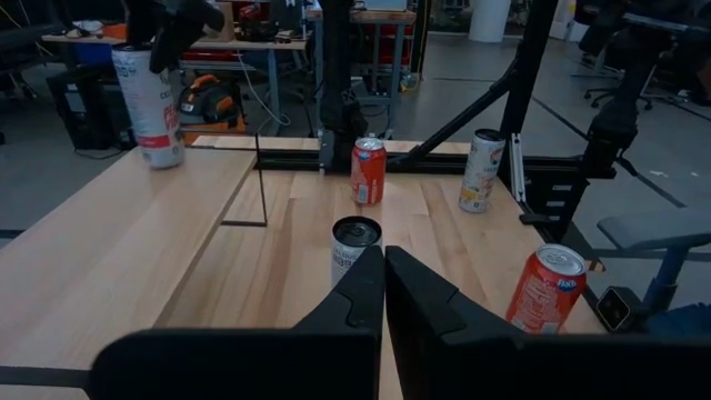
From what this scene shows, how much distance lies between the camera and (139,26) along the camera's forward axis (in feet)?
1.489

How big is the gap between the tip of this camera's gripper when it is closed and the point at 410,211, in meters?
0.607

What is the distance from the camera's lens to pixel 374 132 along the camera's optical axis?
305.9 cm

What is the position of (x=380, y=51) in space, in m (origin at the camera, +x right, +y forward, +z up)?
(0.222, 3.512, 1.490)

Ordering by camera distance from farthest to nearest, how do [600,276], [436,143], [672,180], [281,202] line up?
[672,180] > [600,276] > [436,143] > [281,202]

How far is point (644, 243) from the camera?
0.750m

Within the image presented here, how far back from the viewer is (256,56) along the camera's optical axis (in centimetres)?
311.1

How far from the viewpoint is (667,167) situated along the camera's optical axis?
2879mm

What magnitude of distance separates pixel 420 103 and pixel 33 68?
396.5cm

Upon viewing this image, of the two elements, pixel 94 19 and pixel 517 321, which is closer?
pixel 517 321

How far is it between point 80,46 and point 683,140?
5.404 m

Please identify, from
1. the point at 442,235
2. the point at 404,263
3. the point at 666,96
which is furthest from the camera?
the point at 666,96

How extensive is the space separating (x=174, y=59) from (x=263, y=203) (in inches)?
12.19

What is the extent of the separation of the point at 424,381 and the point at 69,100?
3469 millimetres

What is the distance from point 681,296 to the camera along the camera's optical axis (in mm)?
1691

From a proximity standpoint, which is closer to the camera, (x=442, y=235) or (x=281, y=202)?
(x=442, y=235)

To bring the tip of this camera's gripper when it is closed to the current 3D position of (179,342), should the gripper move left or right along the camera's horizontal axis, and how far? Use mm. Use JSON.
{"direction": "left", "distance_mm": 28}

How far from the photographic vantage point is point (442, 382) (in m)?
0.058

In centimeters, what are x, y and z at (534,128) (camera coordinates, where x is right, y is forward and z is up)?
(169.3, 342.1, 72.2)

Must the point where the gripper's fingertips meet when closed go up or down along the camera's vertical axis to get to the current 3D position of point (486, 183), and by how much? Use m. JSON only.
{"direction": "up", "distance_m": 0.056}

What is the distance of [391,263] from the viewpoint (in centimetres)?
9.0

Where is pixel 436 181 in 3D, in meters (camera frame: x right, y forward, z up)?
(0.177, 0.817, 0.050)

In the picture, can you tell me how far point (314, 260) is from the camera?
1.912ft

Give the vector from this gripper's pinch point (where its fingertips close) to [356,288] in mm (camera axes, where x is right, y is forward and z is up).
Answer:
(-10, -35, 1)

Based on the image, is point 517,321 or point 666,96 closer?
point 517,321

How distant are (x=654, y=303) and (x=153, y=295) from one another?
109.1cm

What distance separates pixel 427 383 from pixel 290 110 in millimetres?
3515
